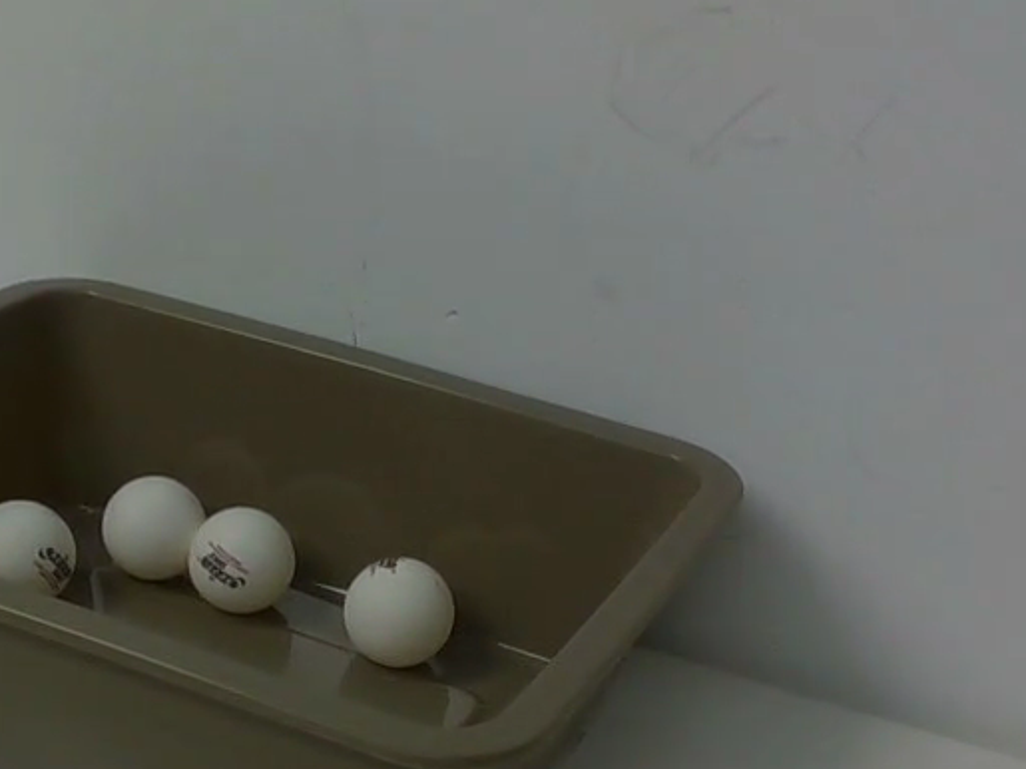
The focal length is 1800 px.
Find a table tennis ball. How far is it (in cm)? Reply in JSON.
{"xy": [244, 542], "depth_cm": 67.2}
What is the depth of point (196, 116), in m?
0.688
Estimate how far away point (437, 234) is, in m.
0.664
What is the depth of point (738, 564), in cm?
67.2
